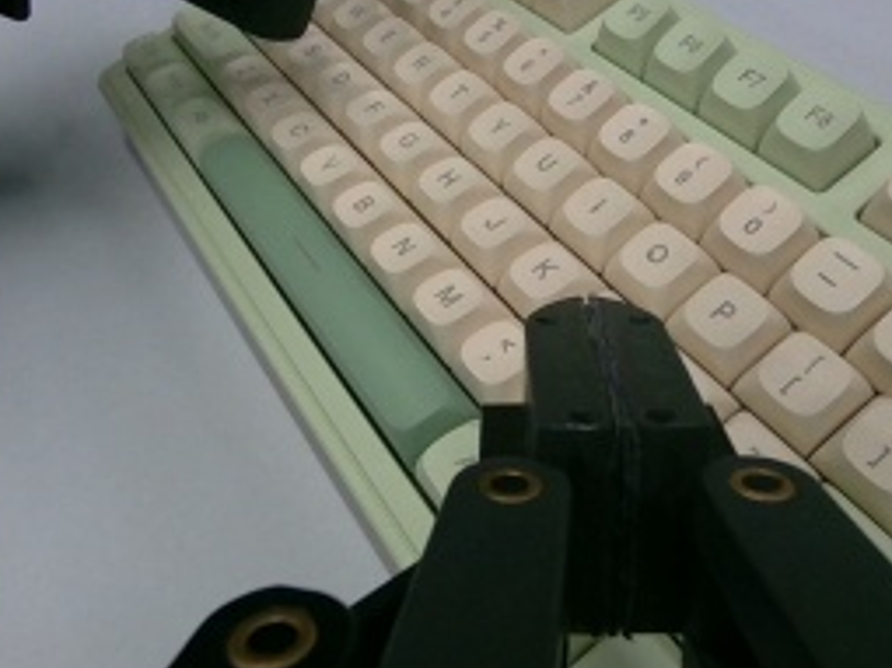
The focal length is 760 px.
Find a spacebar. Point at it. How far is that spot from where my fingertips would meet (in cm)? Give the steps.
Where the fingertips would meet: at (579, 355), depth ≈ 11.2 cm
Spacebar: at (404, 389), depth ≈ 15.0 cm
Ahead = object depth − fingertip depth = 15.0 − 11.2 = 3.8 cm
Right of the fingertips ≈ -3.2 cm
Down from the fingertips ≈ 0.9 cm
Distance = √(ahead² + right² + down²) = √(3.8² + (-3.2)² + 0.9²) = 5.0 cm
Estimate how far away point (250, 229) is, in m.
0.19
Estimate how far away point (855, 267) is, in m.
0.14
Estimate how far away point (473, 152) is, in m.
0.19
